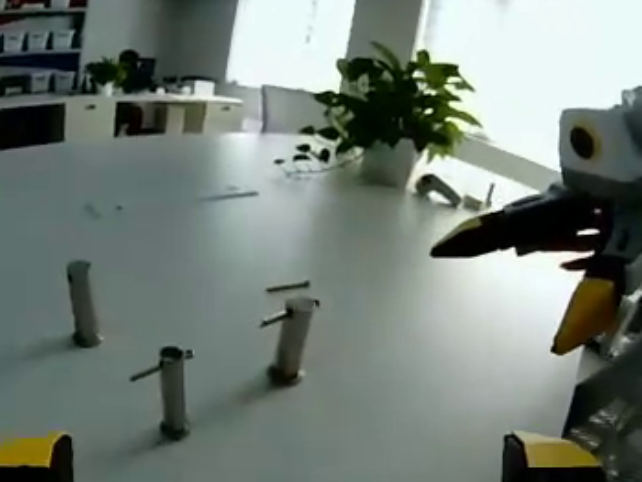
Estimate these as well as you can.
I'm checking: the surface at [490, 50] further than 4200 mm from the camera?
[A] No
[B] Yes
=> A
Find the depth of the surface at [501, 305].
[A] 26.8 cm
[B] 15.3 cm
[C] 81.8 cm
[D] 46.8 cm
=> D
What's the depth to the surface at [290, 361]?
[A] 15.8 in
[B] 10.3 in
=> B
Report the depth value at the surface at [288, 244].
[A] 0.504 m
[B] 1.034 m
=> A
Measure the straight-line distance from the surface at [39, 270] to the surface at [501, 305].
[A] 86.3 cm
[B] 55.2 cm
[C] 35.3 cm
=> B
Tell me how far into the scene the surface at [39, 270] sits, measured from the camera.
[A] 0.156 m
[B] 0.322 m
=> B
